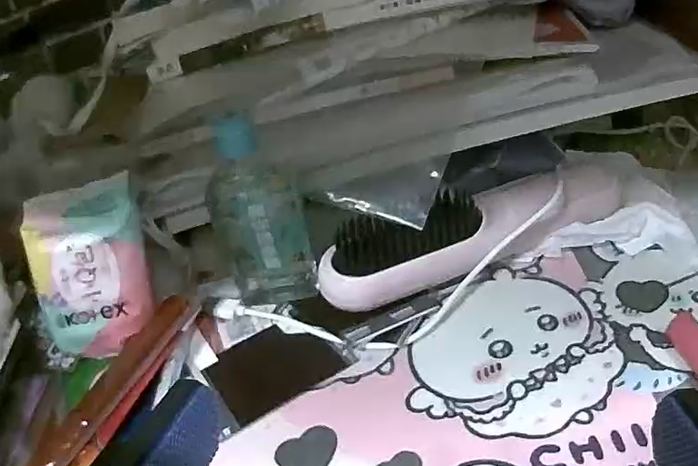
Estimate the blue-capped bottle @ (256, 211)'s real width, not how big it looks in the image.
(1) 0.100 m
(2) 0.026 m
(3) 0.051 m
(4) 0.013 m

3

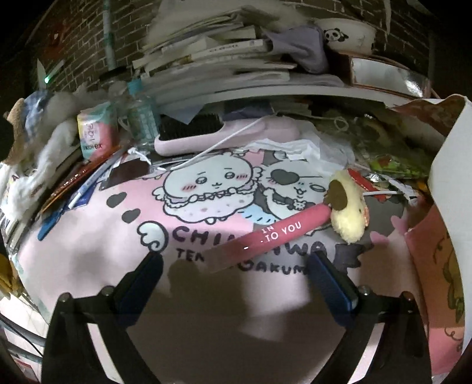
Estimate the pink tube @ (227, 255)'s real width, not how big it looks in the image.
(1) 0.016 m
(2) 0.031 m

1

